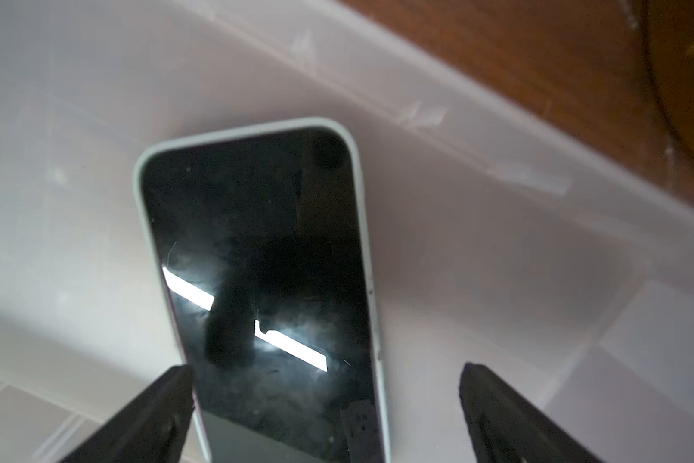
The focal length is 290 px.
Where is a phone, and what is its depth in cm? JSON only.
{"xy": [252, 207], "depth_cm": 10.6}
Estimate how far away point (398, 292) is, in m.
0.118
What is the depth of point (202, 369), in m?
0.121
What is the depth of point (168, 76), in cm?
10.3
